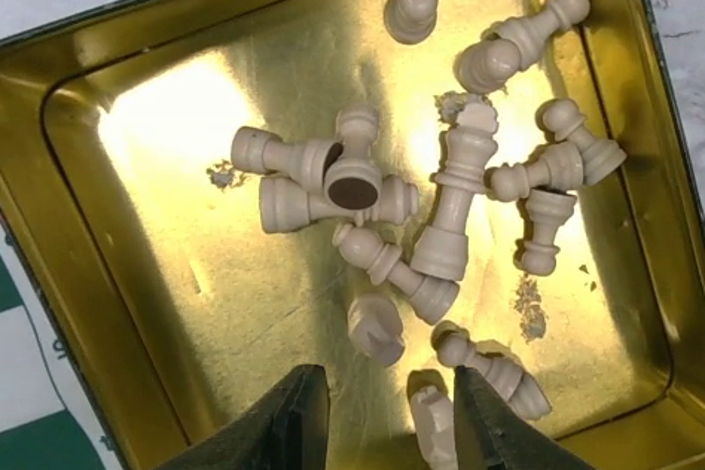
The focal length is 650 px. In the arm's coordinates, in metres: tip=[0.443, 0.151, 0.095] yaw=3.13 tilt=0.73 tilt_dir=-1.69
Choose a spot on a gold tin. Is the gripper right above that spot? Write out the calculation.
Gold tin: pixel (98, 106)
Where the gripper would land: (379, 331)
Gap right in the image ≈ -0.085 m
Gap up in the image ≈ 0.071 m
Image right, in the arm's axes = (cos(yaw), sin(yaw)) = (cos(3.13), sin(3.13)) = (-1.000, 0.012)
Image up, in the arm's axes = (-sin(yaw), cos(yaw)) = (-0.012, -1.000)
Move = gap right × image right + gap up × image up = -0.085 × (-1.000, 0.012) + 0.071 × (-0.012, -1.000) = (0.084, -0.072) m
New position = tip + move = (0.443, 0.151) + (0.084, -0.072) = (0.527, 0.079) m
Length of the move = √(0.084² + (-0.072)²) = 0.111 m
Lined up (within 0.02 m)? 0.111 ≥ 0.02, so no
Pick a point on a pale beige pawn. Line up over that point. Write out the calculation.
Pale beige pawn: pixel (452, 345)
Where the gripper would land: (379, 331)
Gap right in the image ≈ 0.024 m
Gap up in the image ≈ -0.007 m
Image right, in the arm's axes = (cos(yaw), sin(yaw)) = (cos(3.13), sin(3.13)) = (-1.000, 0.012)
Image up, in the arm's axes = (-sin(yaw), cos(yaw)) = (-0.012, -1.000)
Move = gap right × image right + gap up × image up = 0.024 × (-1.000, 0.012) + (-0.007) × (-0.012, -1.000) = (-0.024, 0.007) m
New position = tip + move = (0.443, 0.151) + (-0.024, 0.007) = (0.419, 0.158) m
Length of the move = √((-0.024)² + 0.007²) = 0.025 m
Lined up before the move (within 0.02 m)? 0.025 ≥ 0.02, so no
